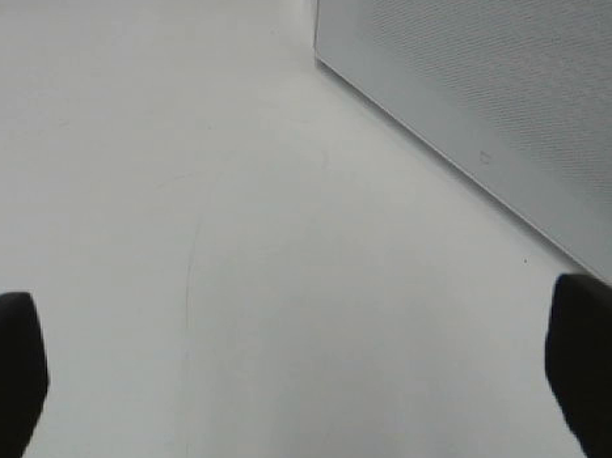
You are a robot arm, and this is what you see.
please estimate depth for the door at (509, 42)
Around 34.0 cm.

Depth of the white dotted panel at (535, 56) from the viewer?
It's about 32.9 cm away.

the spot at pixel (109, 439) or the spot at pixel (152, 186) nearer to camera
The nearer one is the spot at pixel (109, 439).

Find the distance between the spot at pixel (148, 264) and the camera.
Its depth is about 42.0 cm.

